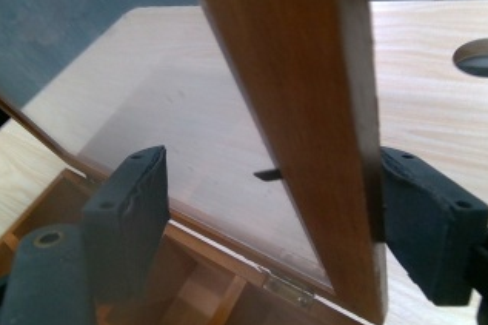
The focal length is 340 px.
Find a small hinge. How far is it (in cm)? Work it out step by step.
Pixel: (282, 287)
Edges: (267, 279), (311, 301)
Size in pixels = sqrt((311 - 267)**2 + (301 - 279)**2) = 49 px
Actual size ~ 2.4 cm
Depth = focal length * actual size / size in pixels = 340 * 2.4 / 49 = 16.7 cm
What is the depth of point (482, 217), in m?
0.066
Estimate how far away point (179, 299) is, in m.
0.230
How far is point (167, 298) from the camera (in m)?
0.229
